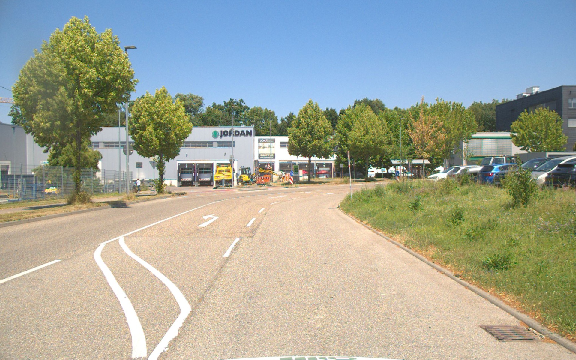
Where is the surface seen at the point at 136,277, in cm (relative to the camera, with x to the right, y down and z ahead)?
(-237, 145, 736)

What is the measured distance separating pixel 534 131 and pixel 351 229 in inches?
2233

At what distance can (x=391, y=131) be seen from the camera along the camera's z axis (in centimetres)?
7330

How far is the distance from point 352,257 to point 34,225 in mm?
10174

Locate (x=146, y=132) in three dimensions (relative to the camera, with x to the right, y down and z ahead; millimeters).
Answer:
(-10087, -2911, 33451)

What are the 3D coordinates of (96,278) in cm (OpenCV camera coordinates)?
(-291, 143, 717)

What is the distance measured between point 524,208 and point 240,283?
9700 millimetres

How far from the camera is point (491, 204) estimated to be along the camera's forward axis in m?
14.8

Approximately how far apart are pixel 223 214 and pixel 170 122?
55.4 feet

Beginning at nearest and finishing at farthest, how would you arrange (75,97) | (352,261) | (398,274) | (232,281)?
(232,281)
(398,274)
(352,261)
(75,97)

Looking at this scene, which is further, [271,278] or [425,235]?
[425,235]

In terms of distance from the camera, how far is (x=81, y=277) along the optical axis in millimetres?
7382

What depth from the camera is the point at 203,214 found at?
63.8ft

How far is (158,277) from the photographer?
7.33 m

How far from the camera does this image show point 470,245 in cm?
957

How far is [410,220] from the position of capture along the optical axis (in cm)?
1496

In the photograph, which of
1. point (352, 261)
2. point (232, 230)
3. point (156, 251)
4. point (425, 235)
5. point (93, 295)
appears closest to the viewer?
point (93, 295)

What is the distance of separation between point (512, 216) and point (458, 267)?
465cm

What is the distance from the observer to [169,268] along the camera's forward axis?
7.99 meters

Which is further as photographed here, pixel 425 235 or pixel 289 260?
pixel 425 235

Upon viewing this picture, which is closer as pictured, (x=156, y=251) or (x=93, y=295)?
(x=93, y=295)

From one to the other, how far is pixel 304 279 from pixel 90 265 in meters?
3.76

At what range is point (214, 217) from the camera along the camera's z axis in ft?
59.0
